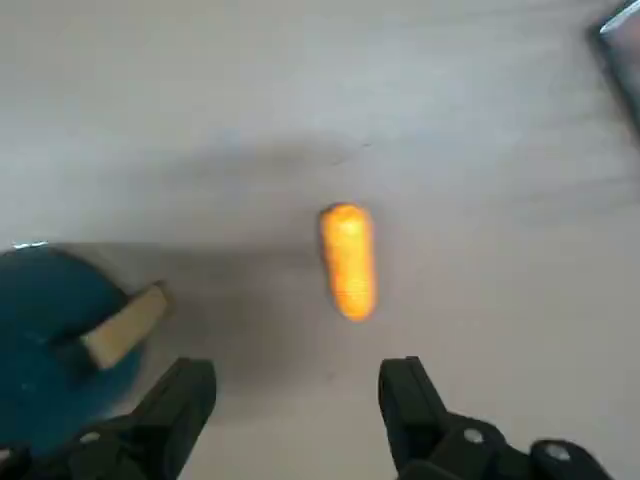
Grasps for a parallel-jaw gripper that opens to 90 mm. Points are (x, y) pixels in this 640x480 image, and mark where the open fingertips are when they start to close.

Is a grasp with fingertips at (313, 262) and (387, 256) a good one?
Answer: Yes

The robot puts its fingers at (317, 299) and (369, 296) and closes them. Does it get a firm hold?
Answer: No

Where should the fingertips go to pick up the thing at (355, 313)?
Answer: [[319, 263], [380, 257]]

